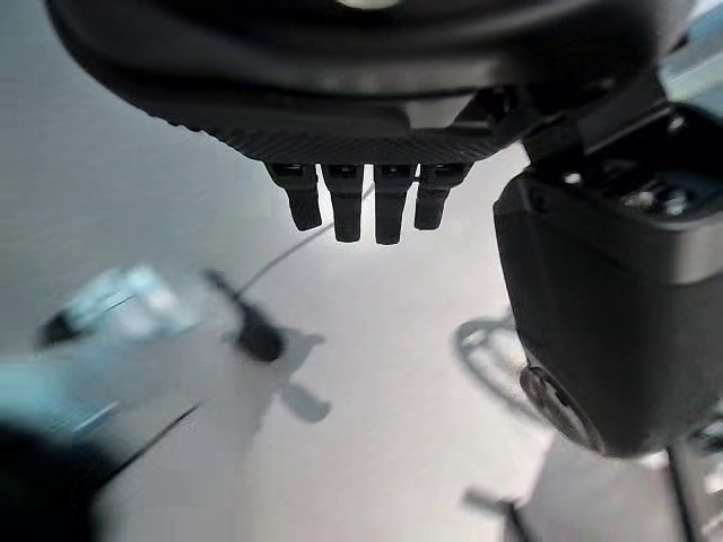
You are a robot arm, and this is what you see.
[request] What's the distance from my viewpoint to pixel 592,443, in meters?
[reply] About 0.085 meters.
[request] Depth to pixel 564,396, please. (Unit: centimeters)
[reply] Depth: 8.4 centimeters.
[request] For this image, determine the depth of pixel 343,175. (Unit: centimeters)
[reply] Roughly 10.2 centimeters from the viewpoint.
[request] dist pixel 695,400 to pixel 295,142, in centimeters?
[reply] Looks like 9.1 centimeters.
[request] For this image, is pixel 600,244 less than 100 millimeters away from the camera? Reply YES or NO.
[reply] YES
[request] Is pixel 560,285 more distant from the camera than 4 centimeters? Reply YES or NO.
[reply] YES
